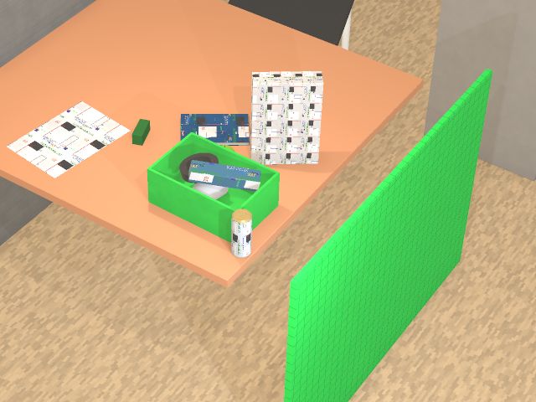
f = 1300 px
Prompt: Estimate, in the real 3D scene, the distance from the book at pixel (217, 127) to the box at pixel (286, 117). (Unit: meters) Leave out the unit.
Response: 0.29

Prompt: For this image, determine the depth of the can at pixel (241, 233). (Unit: meters) Leave out the unit.
Response: 3.39

Prompt: How long would a straight line from the can at pixel (241, 233) to the spot at pixel (235, 163) be (meters)? Leave out the unit.
Response: 0.29

